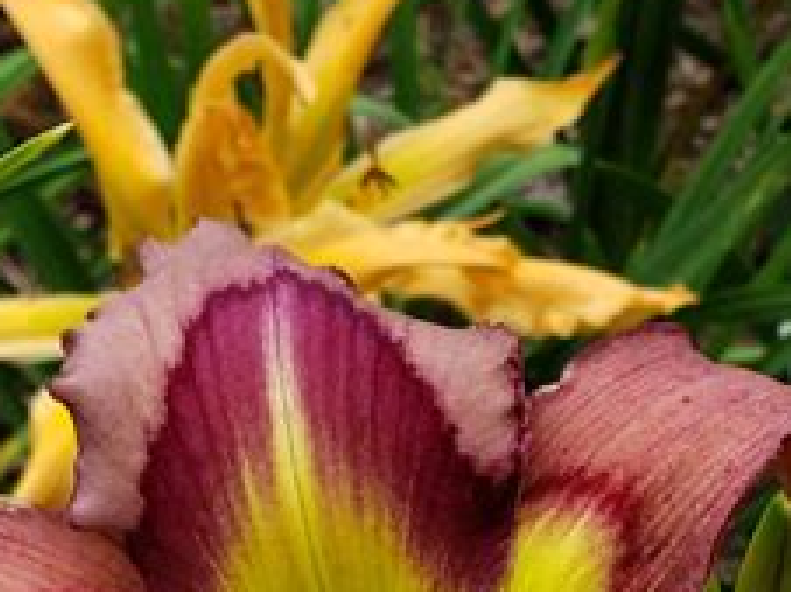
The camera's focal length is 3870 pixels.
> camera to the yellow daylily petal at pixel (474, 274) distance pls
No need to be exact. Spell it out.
Five hundred sixty-four millimetres
